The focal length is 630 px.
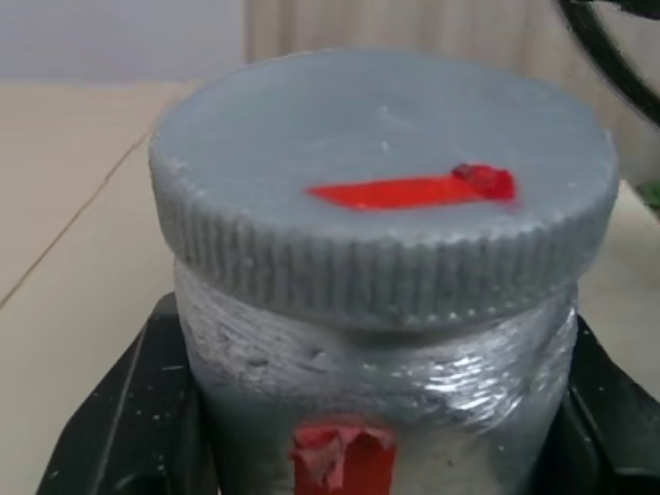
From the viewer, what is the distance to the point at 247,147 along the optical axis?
6.1 centimetres

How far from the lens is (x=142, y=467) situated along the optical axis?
0.056m

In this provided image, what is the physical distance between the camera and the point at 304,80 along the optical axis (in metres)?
0.074

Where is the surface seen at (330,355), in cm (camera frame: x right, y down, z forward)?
(0.0, 1.0, 5.6)

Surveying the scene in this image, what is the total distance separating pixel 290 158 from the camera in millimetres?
59

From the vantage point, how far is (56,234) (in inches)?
14.54

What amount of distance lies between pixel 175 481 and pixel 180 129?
0.035 meters

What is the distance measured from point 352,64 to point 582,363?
0.146 ft

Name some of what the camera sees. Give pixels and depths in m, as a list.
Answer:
- jar (369, 433): 0.058 m

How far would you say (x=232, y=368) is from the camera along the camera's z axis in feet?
0.197

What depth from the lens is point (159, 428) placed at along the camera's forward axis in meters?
0.060

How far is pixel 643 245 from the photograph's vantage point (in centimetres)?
39.1

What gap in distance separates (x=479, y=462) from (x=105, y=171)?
441 millimetres

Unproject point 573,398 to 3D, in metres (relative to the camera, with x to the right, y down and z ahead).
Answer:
(0.026, 0.016, 0.067)
